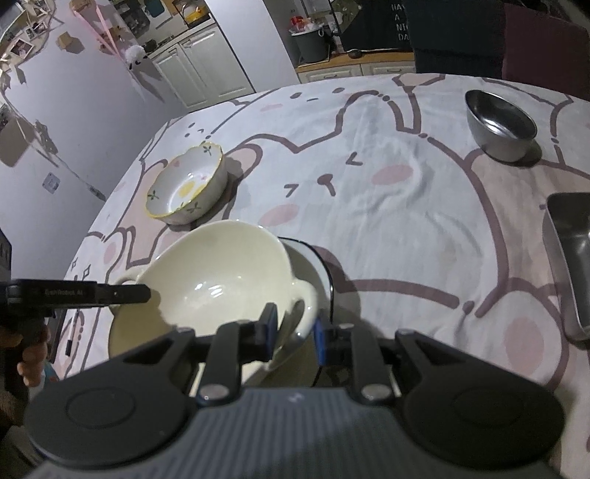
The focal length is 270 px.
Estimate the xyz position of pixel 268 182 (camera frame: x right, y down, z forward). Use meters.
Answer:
(-0.036, -0.091, 0.362)

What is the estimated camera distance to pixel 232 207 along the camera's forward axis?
362 millimetres

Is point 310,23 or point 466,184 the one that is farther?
point 310,23

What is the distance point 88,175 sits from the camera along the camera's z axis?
746mm

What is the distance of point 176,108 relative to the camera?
1053mm

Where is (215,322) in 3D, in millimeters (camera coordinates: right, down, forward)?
(-66, 60, 216)

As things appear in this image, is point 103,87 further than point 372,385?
Yes

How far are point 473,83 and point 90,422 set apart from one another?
1.870ft

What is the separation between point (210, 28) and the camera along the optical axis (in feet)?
5.197

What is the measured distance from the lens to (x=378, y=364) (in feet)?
0.229

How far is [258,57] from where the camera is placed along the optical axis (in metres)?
1.776

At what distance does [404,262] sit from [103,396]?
24.4 cm

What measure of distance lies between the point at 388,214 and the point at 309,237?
8.7cm

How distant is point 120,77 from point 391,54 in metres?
1.729

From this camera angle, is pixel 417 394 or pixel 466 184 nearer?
pixel 417 394

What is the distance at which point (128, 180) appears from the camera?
57.3 centimetres

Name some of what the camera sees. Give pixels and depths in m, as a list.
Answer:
- bin (311, 44): 1.609 m

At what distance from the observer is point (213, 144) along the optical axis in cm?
39.6
